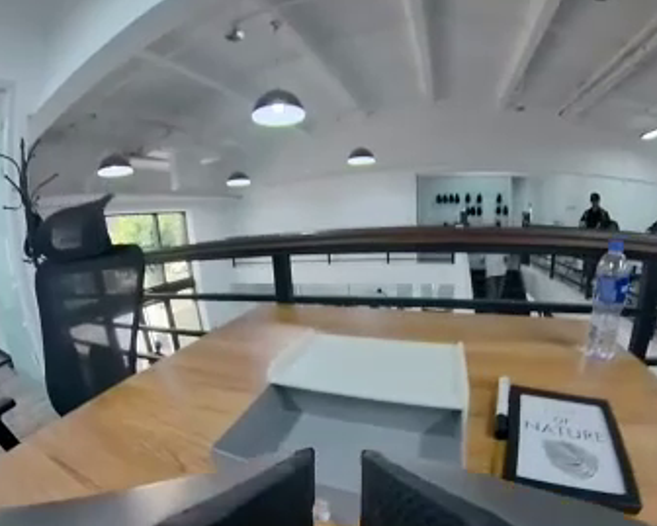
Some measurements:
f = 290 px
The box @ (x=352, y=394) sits 1 foot from the camera.
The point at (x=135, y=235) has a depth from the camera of 19 feet.
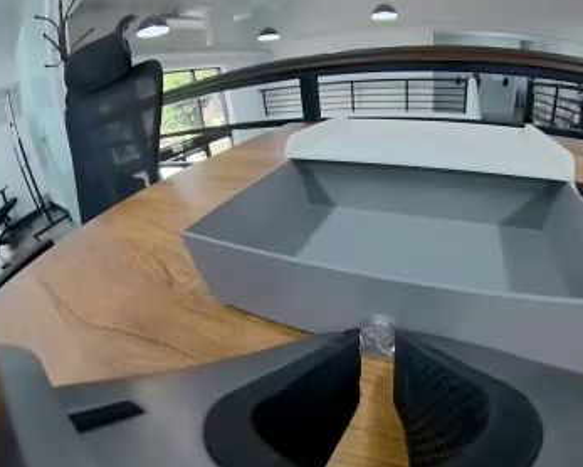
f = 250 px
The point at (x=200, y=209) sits 1 foot from the camera.
